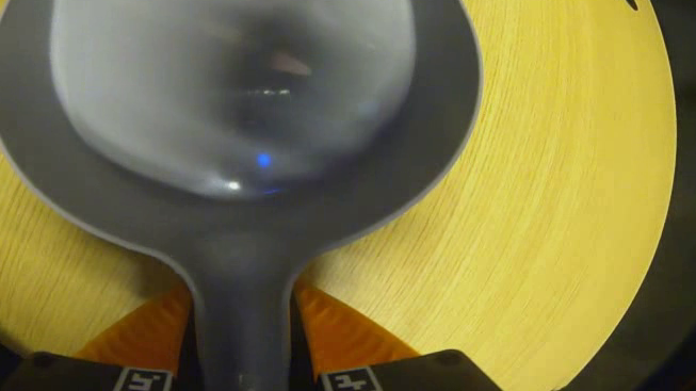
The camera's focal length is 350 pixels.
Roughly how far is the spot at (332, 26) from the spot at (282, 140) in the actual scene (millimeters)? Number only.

70

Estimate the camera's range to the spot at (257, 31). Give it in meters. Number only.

0.138

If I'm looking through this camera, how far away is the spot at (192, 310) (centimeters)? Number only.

11.1

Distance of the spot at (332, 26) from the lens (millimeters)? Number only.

149

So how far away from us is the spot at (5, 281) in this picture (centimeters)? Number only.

10.6

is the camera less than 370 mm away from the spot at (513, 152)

yep

